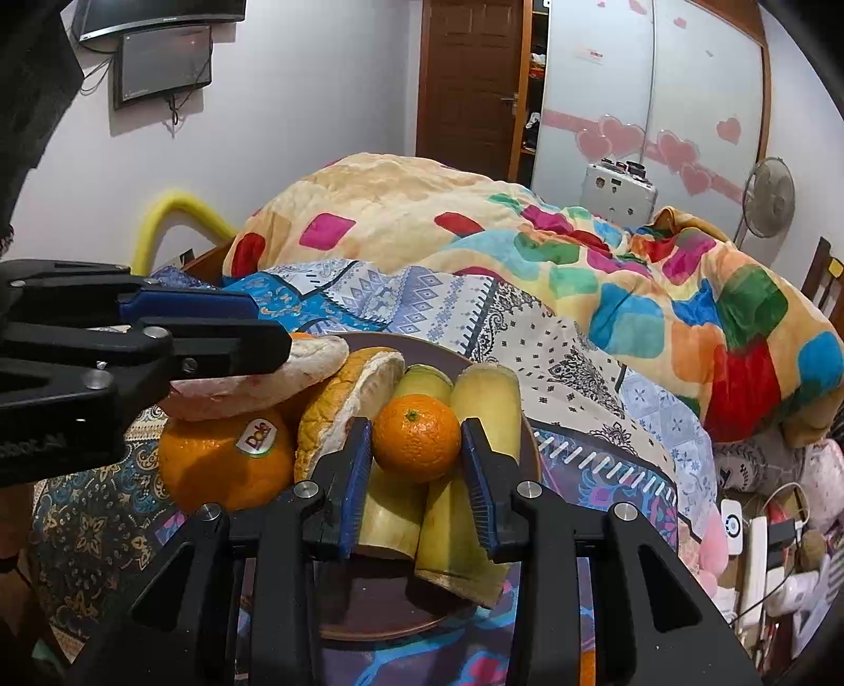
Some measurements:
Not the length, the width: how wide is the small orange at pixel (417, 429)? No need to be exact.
Probably around 3 cm.
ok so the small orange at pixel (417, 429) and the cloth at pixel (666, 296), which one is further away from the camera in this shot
My answer is the cloth.
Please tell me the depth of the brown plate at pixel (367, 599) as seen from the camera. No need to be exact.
11 cm, roughly.
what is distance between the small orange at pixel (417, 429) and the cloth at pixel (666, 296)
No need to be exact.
Roughly 55 cm in a straight line.
